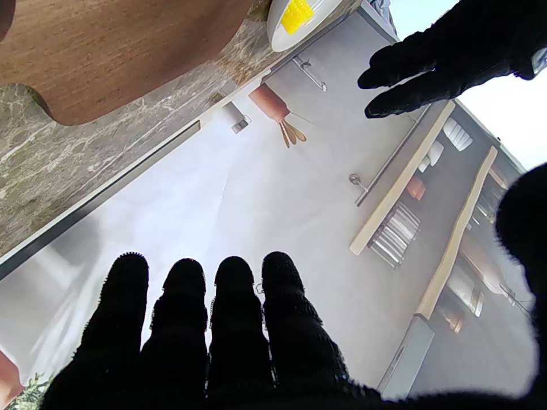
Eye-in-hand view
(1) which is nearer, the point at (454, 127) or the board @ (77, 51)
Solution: board @ (77, 51)
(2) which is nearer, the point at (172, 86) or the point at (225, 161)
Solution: point at (172, 86)
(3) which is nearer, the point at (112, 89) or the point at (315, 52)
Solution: point at (112, 89)
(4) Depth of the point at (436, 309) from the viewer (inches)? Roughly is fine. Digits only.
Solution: 29
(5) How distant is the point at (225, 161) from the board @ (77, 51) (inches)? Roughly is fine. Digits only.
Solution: 19
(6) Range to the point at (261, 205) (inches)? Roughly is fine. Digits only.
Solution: 27
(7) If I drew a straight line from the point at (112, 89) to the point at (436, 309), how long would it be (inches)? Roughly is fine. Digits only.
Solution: 30
